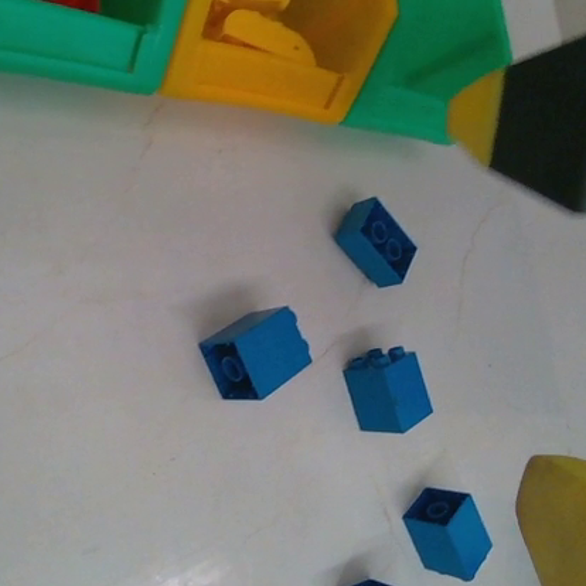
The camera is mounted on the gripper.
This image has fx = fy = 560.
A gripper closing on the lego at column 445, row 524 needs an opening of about 4 cm.
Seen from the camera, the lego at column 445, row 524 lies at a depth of 32 cm.
